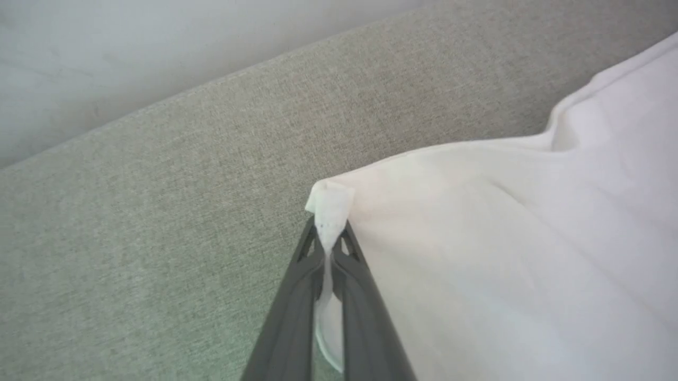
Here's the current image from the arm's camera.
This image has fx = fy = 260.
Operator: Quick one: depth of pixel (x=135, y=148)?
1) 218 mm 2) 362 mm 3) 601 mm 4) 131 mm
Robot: 4) 131 mm
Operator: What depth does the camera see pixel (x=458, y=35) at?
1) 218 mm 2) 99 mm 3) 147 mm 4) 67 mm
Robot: 3) 147 mm
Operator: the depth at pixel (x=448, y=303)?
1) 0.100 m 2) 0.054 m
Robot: 1) 0.100 m
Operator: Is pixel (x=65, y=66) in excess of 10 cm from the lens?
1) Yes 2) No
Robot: 1) Yes
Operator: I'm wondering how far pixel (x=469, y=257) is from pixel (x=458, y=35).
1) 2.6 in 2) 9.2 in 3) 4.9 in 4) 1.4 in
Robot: 3) 4.9 in
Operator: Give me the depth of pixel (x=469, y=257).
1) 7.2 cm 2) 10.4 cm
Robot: 2) 10.4 cm
